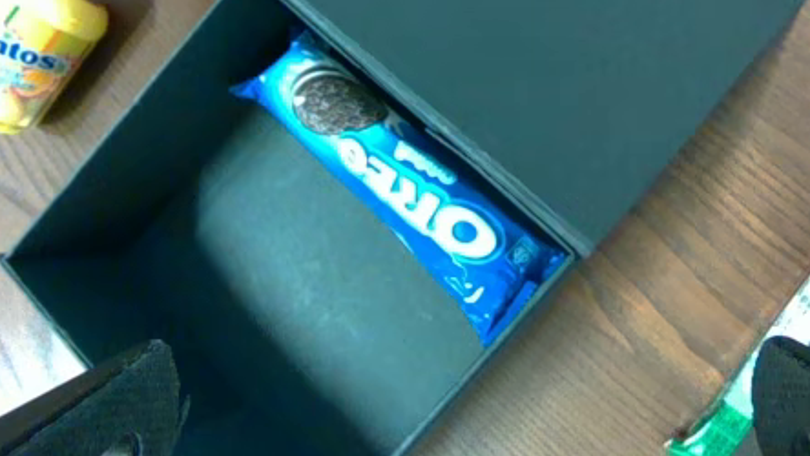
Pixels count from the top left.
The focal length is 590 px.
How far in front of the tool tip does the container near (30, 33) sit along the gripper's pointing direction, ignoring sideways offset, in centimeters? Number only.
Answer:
25.2
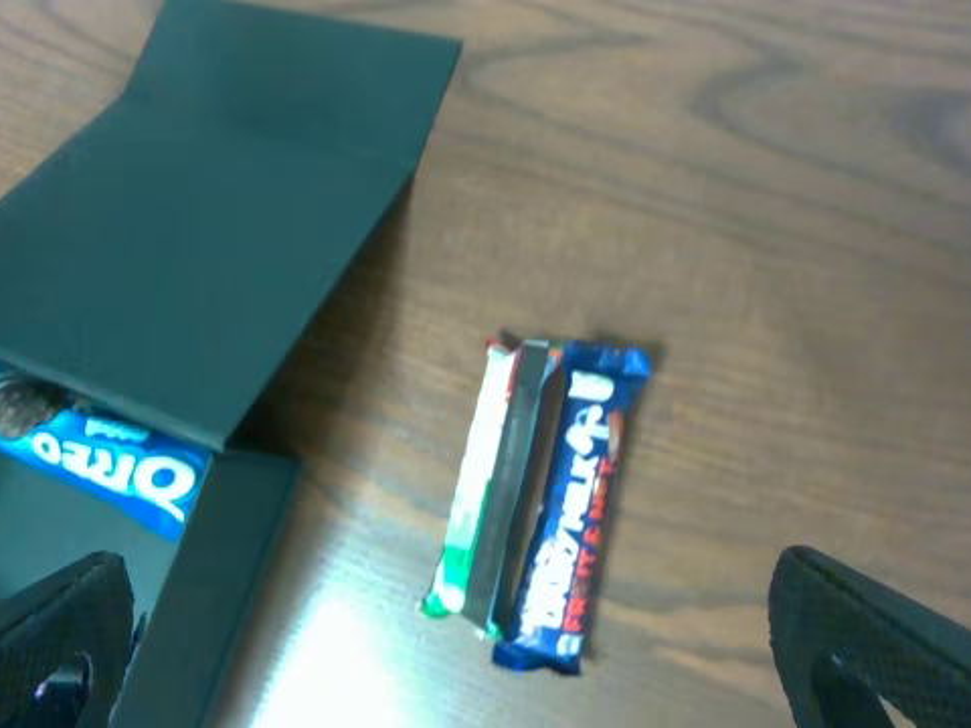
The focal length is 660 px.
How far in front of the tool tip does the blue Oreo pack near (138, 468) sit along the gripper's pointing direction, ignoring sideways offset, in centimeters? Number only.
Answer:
18.9
